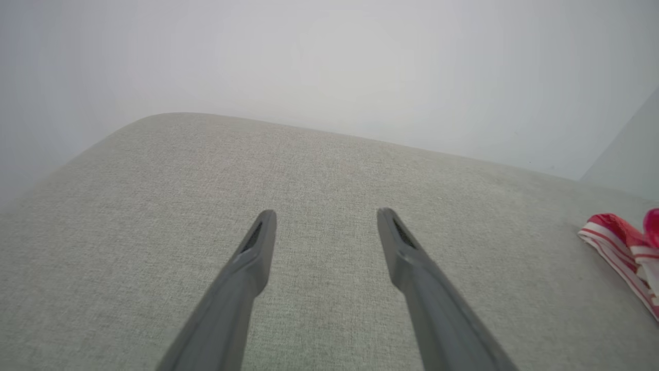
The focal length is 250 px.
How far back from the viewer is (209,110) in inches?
23.55

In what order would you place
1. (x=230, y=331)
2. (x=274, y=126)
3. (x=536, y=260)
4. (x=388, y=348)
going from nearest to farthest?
(x=230, y=331)
(x=388, y=348)
(x=536, y=260)
(x=274, y=126)

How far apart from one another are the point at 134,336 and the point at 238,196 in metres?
0.139

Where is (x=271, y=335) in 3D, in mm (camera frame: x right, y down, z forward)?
(-36, 106, 164)

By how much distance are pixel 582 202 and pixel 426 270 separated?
0.460m

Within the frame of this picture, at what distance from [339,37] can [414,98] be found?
0.210 meters

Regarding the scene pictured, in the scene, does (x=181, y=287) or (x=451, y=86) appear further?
(x=451, y=86)

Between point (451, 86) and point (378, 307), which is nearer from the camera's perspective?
point (378, 307)

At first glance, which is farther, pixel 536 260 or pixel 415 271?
pixel 536 260

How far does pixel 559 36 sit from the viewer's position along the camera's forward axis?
0.489 m

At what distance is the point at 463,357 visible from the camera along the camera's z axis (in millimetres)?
54

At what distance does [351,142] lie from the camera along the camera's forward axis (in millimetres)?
413

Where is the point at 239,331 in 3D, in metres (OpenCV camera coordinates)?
(-0.023, 0.041, 0.065)

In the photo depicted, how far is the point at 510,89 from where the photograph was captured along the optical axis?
0.554 meters

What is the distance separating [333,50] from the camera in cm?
51.8

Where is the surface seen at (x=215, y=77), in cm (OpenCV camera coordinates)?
(-24.2, -21.1, 55.6)

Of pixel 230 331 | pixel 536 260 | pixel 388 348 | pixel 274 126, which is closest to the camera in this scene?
pixel 230 331

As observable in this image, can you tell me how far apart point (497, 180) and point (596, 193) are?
0.689 ft

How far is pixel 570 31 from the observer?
48.2cm

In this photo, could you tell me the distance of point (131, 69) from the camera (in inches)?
21.66

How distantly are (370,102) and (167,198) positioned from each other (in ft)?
1.492

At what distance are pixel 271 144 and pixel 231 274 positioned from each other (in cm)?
31.2

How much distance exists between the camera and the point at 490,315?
194 millimetres
